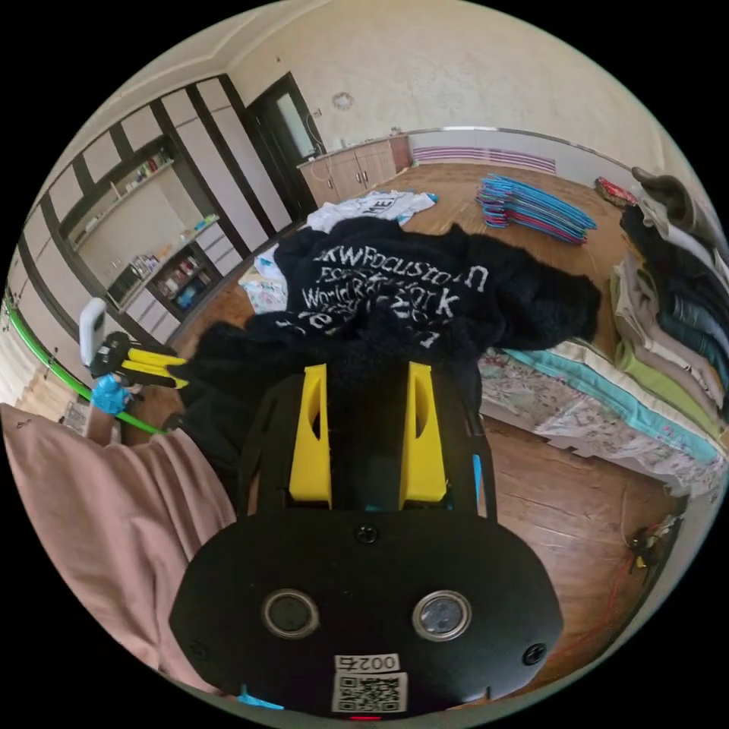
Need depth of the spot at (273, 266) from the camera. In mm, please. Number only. 727
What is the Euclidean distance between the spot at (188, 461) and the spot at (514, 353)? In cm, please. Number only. 54.0
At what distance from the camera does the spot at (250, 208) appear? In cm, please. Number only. 238.7
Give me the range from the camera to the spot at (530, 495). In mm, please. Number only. 585
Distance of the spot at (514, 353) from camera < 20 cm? Nope
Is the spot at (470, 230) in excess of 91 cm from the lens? Nope
